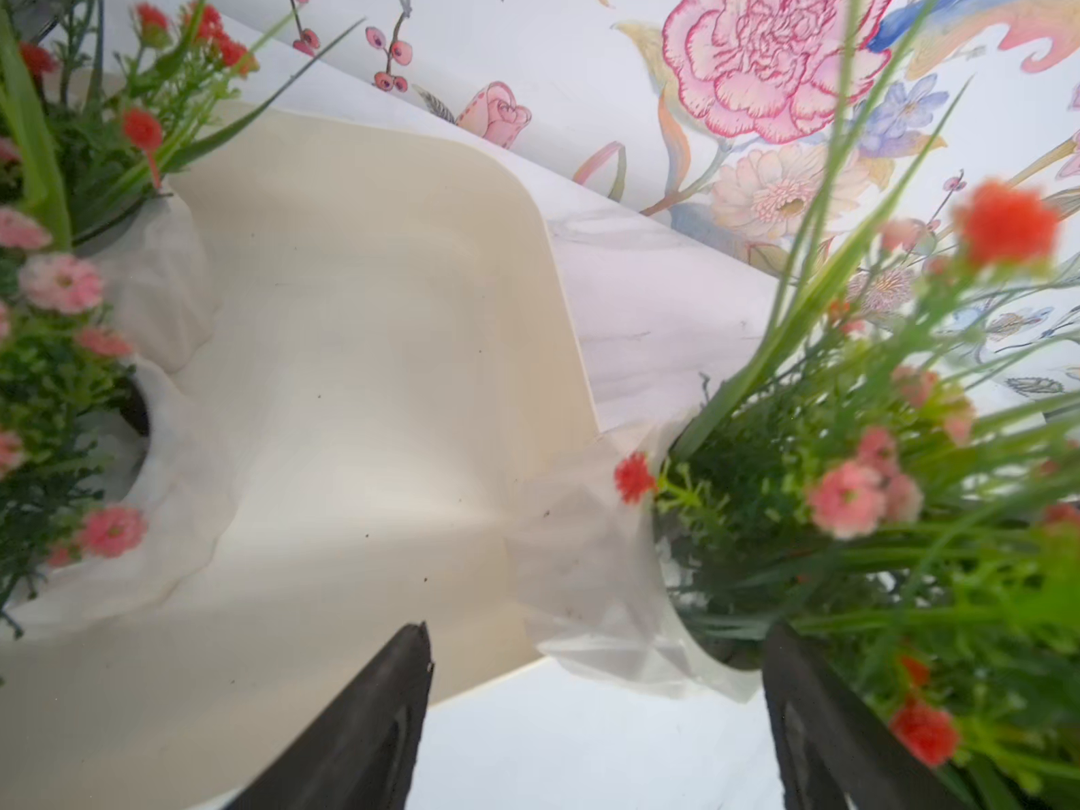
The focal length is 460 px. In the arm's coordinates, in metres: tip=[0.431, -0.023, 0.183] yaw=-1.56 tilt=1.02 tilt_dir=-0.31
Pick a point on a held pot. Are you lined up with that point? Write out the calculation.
Held pot: pixel (603, 593)
Where the gripper would land if lowered vertically: (446, 648)
Error right in the image ≈ 0.017 m
Error up in the image ≈ 0.014 m
Image right, in the arm's axes = (cos(yaw), sin(yaw)) = (cos(-1.56), sin(-1.56)) = (0.011, -1.000)
Image up, in the arm's axes = (-sin(yaw), cos(yaw)) = (1.000, 0.011)
Move = error right · image right + error up · image up = 0.017 · (0.011, -1.000) + 0.014 · (1.000, 0.011) = (0.014, -0.017) m
New position = tip + move = (0.431, -0.023) + (0.014, -0.017) = (0.445, -0.040) m
Length of the move = √(0.014² + (-0.017)²) = 0.022 m
Lined up (within 0.02 m)? 0.022 ≥ 0.02, so no
